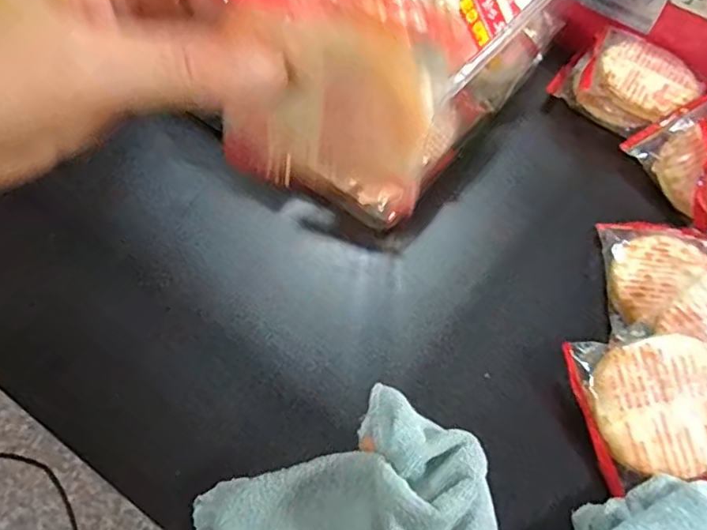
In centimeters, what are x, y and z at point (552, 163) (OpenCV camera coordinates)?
(15.7, -8.0, 46.1)

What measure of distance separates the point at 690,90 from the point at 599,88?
7.2 centimetres

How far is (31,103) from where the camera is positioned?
0.164 metres

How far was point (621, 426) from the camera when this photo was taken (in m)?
0.321

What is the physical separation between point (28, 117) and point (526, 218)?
0.338 meters

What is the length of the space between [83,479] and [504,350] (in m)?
0.920

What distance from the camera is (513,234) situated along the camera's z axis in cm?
41.8

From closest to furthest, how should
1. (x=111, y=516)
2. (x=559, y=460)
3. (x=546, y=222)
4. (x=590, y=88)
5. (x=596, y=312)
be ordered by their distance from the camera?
1. (x=559, y=460)
2. (x=596, y=312)
3. (x=546, y=222)
4. (x=590, y=88)
5. (x=111, y=516)

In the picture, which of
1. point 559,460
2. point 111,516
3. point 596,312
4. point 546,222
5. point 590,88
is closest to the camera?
point 559,460

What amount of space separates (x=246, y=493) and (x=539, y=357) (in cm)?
19.7

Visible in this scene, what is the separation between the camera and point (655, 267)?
0.385 meters

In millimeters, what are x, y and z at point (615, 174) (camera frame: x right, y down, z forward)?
(209, -72, 465)

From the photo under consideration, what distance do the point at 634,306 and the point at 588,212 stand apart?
88mm

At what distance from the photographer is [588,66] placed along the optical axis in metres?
0.479

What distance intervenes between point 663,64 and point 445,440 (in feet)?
1.266

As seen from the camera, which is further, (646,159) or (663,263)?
(646,159)

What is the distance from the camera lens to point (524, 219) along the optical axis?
1.397ft

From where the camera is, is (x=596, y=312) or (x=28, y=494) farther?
(x=28, y=494)

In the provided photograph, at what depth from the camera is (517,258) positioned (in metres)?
0.407

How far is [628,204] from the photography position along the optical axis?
44.2 cm

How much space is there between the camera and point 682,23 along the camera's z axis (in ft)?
1.554

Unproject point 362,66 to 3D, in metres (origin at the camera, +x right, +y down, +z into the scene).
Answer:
(0.003, -0.061, 0.184)
